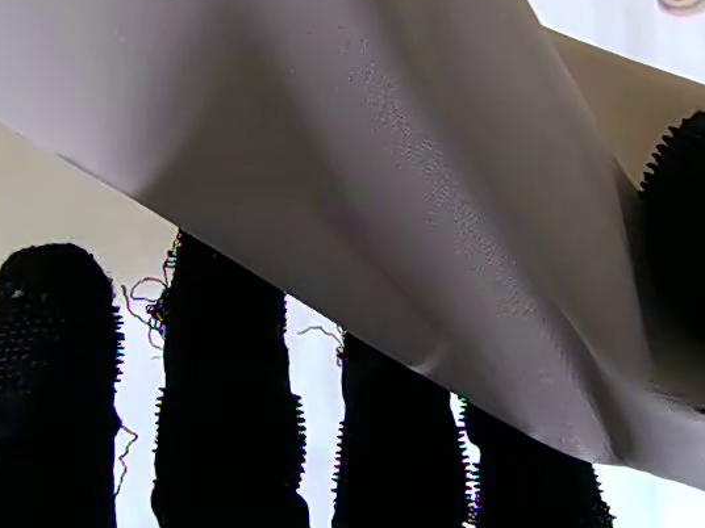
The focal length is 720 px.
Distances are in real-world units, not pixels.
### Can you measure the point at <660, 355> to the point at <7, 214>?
About 41.7cm

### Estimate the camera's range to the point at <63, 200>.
About 44.4cm

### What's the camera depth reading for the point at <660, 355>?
About 9.3cm

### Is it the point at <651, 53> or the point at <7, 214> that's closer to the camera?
The point at <7, 214>

